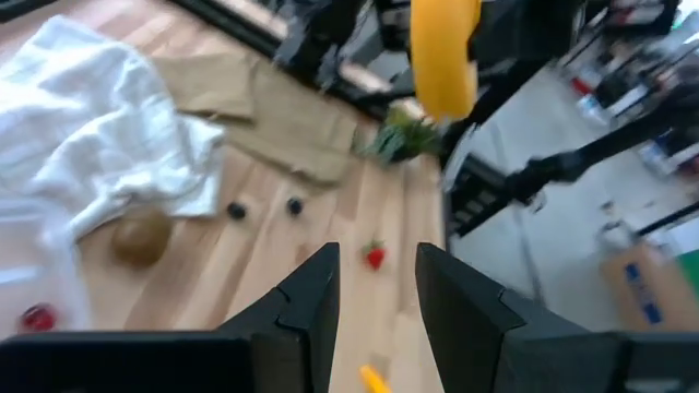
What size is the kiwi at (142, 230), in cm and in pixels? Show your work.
True size ~ 6.3 cm
Opposite edges: (131, 265), (151, 206)
Size in pixels = sqrt((151 - 131)**2 + (265 - 206)**2) = 62 px
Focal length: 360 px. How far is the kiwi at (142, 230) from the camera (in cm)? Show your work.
Depth = focal length * true size / size in pixels = 360 * 6.3 / 62 = 36.6 cm
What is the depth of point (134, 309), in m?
0.350
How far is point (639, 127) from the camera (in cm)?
73.3
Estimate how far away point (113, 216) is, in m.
0.376
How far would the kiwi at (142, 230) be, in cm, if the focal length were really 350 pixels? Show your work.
Depth = focal length * true size / size in pixels = 350 * 6.3 / 62 = 35.6 cm
